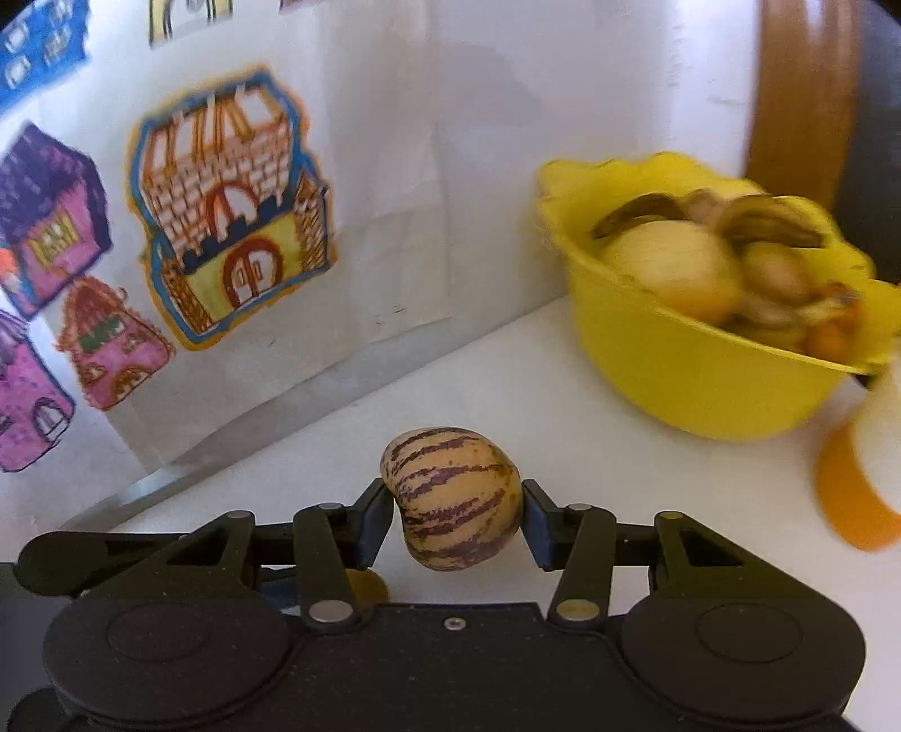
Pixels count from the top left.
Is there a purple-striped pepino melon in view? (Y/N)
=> Y
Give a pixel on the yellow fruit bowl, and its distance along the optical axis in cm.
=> 692,383, 15.9 centimetres
